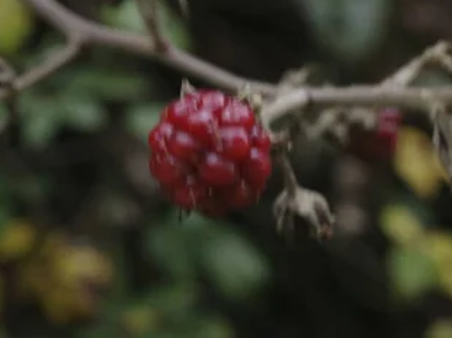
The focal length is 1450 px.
Q: Width of the red blackberry at (210, 153) please. (in m) Answer in JSON.
A: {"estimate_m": 0.018}
